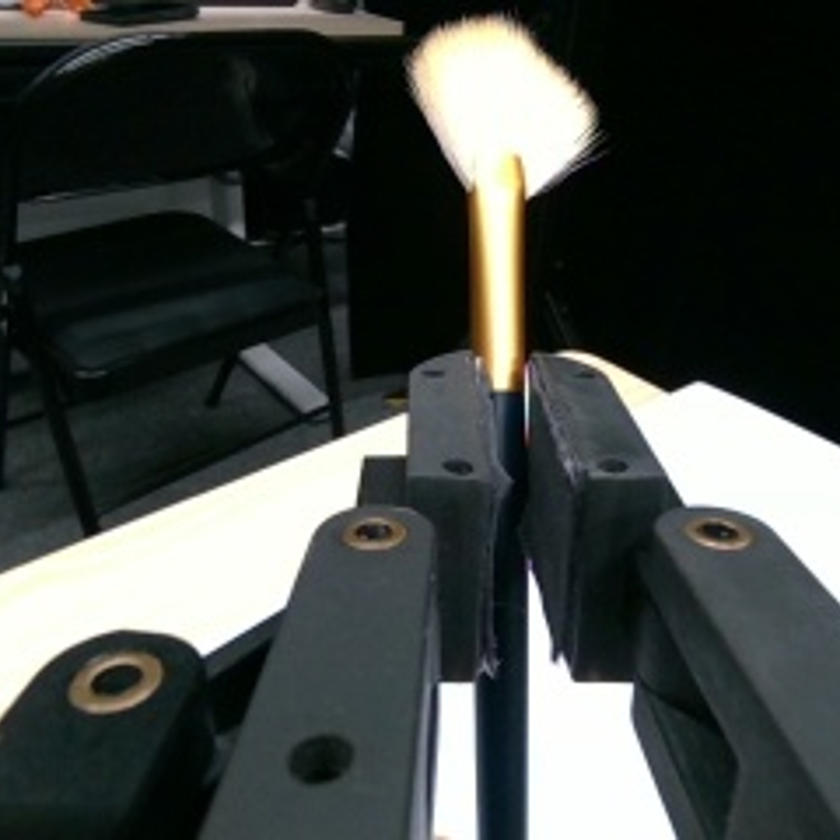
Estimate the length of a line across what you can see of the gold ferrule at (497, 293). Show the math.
True size: about 3.1 cm
Opposite edges: (497, 159), (497, 390)
Apparent size = 390 - 159 = 231 px
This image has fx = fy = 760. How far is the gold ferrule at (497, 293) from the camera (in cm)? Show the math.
Distance = focal length * true size / apparent size = 760 * 3.1 / 231 = 10.2 cm
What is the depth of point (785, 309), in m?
1.016
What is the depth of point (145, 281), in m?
1.037
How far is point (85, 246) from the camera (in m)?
1.107
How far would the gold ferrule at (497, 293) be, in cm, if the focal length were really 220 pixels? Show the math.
Distance = focal length * true size / apparent size = 220 * 3.1 / 231 = 3.0 cm
